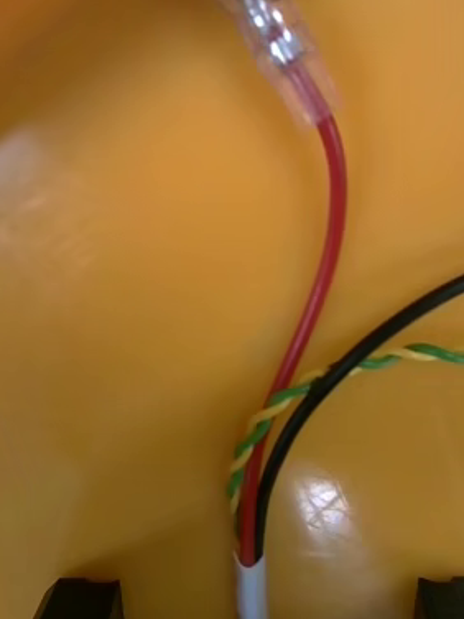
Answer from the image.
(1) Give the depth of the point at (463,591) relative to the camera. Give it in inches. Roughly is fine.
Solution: 4 in.
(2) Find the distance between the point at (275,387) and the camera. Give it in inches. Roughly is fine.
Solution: 3 in.
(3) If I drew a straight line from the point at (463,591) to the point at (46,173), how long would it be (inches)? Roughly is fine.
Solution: 3 in.
